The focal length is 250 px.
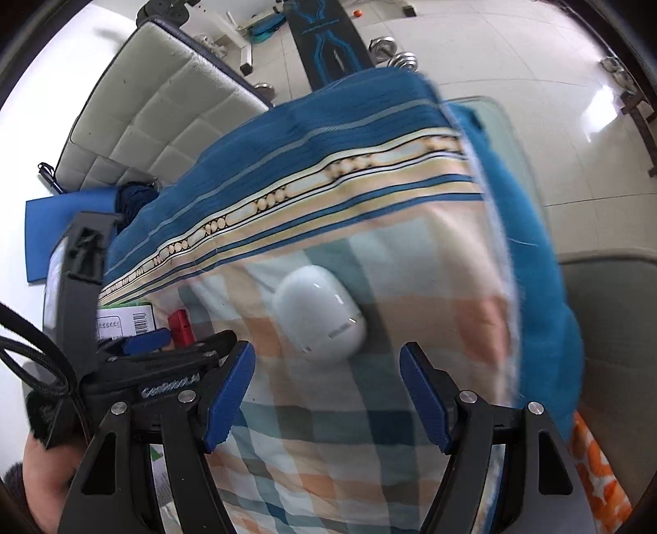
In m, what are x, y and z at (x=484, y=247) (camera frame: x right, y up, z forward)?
(0.059, 0.012, 0.081)

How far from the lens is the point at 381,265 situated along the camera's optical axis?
0.105 meters

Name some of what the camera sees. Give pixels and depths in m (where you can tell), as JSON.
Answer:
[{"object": "blue mat", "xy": [62, 222]}, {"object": "red case", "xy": [181, 327], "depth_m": 0.191}, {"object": "white rounded earbud case", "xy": [320, 314], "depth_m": 0.117}, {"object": "quilted white cushion", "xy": [136, 119], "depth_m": 0.367}]

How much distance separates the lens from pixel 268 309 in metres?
0.143

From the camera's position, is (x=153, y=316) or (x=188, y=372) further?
(x=153, y=316)

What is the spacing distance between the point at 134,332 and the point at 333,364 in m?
0.226

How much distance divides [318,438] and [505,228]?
160 millimetres

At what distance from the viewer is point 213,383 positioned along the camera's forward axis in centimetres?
7.8

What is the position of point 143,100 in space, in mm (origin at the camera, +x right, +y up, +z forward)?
(-389, 380, 329)

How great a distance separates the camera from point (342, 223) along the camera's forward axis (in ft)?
0.362

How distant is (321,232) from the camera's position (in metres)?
0.117

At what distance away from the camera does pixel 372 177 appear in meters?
0.100

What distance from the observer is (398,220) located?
9.7 centimetres

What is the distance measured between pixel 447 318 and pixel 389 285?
2.8 cm

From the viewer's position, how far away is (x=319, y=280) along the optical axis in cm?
11.8

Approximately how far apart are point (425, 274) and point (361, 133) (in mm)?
68

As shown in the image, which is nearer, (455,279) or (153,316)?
(455,279)

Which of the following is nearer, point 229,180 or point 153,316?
point 229,180
